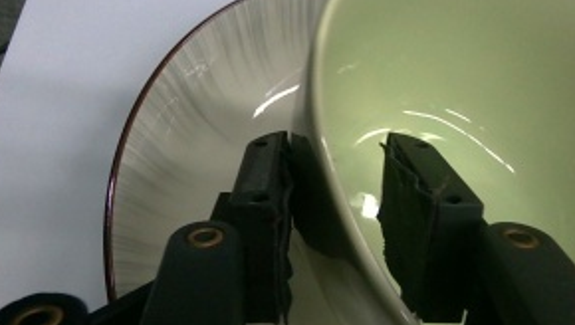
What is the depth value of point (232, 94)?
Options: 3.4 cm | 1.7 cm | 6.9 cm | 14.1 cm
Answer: 14.1 cm
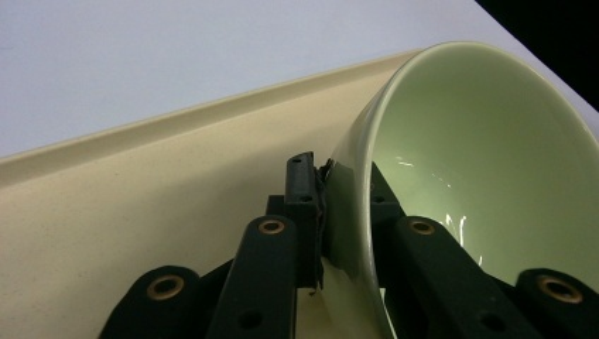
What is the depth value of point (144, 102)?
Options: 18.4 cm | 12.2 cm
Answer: 18.4 cm
